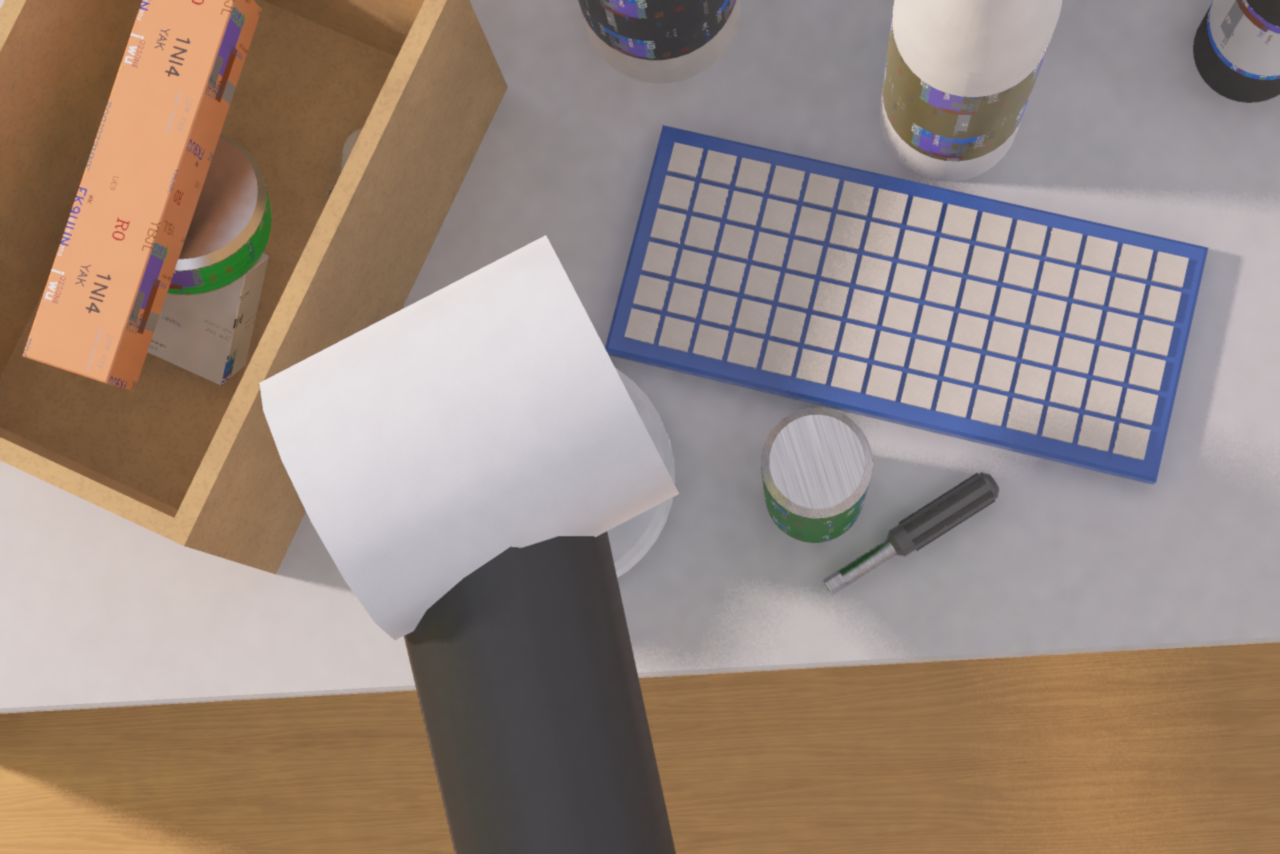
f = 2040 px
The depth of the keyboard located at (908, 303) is 1092 mm.
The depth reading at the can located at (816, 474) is 965 mm.
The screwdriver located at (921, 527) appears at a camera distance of 1074 mm.
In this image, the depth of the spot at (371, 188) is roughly 987 mm.
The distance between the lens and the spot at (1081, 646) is 1075 mm.
